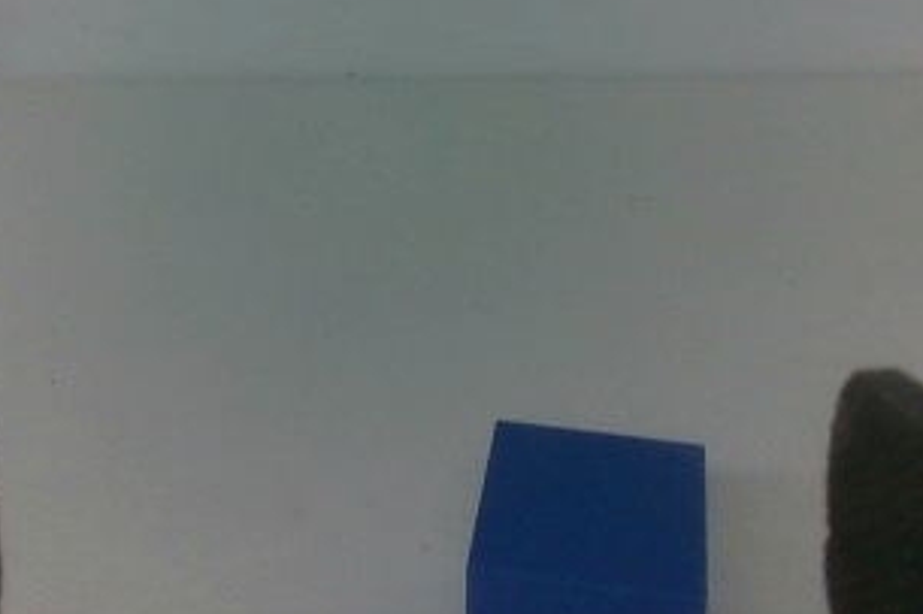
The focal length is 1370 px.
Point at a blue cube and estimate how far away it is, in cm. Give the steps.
Position in the image: (591, 542)
Endpoints: (470, 548), (706, 548)
Size in the image = 706 - 470 = 236 px
Physical size ~ 5.0 cm
Depth = focal length * physical size / size in the image = 1370 * 5.0 / 236 = 29.0 cm
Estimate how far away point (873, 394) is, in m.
0.11
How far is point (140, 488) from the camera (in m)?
0.39
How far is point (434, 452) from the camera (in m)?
0.40
